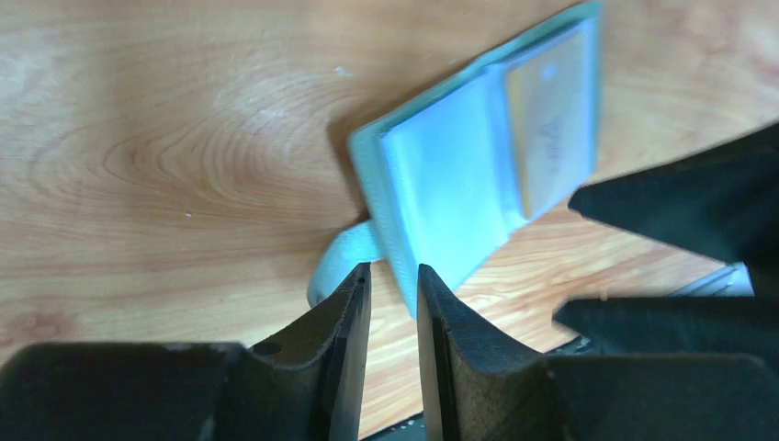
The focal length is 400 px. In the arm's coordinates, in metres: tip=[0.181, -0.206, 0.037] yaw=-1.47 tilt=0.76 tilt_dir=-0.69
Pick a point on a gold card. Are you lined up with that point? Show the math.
Gold card: pixel (547, 83)
Spot straight below the gripper: (355, 243)
Gap right in the image ≈ 0.101 m
Gap up in the image ≈ 0.065 m
Image right, in the arm's axes = (cos(yaw), sin(yaw)) = (cos(-1.47), sin(-1.47)) = (0.101, -0.995)
Image up, in the arm's axes = (-sin(yaw), cos(yaw)) = (0.995, 0.101)
Move = gap right × image right + gap up × image up = 0.101 × (0.101, -0.995) + 0.065 × (0.995, 0.101) = (0.075, -0.094) m
Goal = tip + move = (0.181, -0.206) + (0.075, -0.094) = (0.256, -0.300) m
Length of the move = √(0.075² + (-0.094)²) = 0.120 m
Lined up (within 0.02 m)? 0.120 ≥ 0.02, so no
